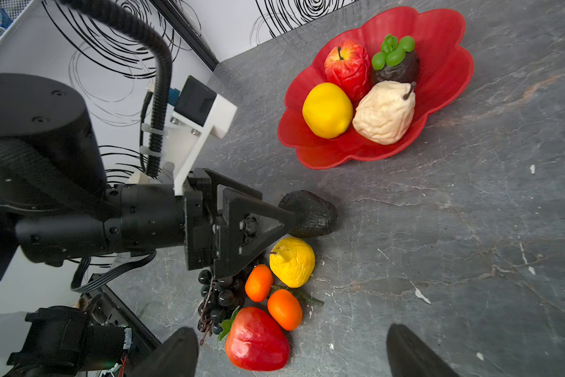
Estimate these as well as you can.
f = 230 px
Tool tip up/down in camera frame to the mangosteen at pixel (395, 64) = up
fingertips to the oranges at pixel (285, 309) along approach axis (cm) = 11.6
approach-axis distance from fingertips to the smooth lemon at pixel (327, 110) (cm) = 27.6
TCP aim correction toward the strawberry at pixel (257, 340) (cm; count right and up as positive) = -3.4, -14.6
TCP aim correction toward the cream wrinkled fruit at pixel (385, 112) (cm; positive means right and up) = 10.3, 5.9
the wrinkled lemon at pixel (292, 262) lateral offset from the fingertips (cm; use signs: + is right) = 0.4
required lateral move for the smooth lemon at pixel (327, 110) = right
distance, fingertips to the apple at pixel (347, 68) (cm) = 33.0
